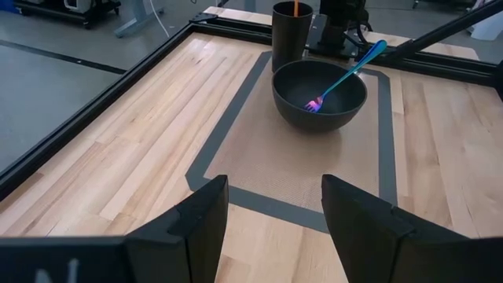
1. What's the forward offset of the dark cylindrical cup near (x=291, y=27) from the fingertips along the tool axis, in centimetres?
40.8 centimetres
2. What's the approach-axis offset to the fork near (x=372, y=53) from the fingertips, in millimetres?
336 millimetres
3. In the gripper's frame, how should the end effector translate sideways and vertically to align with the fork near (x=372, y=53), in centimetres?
right: 18.0 centimetres, up: 5.3 centimetres
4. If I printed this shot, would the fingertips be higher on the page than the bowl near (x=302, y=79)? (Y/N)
N
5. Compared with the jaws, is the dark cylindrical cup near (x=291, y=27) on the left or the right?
right
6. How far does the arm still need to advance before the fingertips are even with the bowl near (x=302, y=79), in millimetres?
383 millimetres
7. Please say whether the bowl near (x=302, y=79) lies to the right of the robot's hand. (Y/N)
Y
